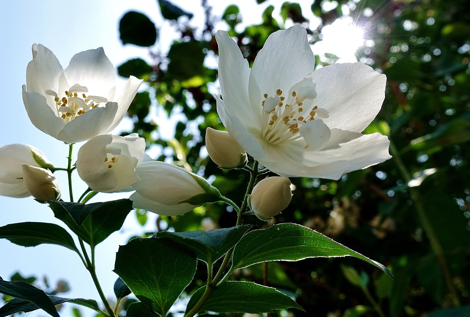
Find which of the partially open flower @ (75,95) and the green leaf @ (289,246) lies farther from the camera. The partially open flower.
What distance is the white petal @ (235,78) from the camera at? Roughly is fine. 121 millimetres.
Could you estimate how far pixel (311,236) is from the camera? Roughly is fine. 105 millimetres.
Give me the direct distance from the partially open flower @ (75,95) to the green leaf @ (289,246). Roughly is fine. 67 millimetres.
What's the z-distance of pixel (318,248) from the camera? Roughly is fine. 105 millimetres.
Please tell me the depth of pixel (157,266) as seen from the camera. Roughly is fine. 108 millimetres.
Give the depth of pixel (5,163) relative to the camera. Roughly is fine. 116 millimetres.
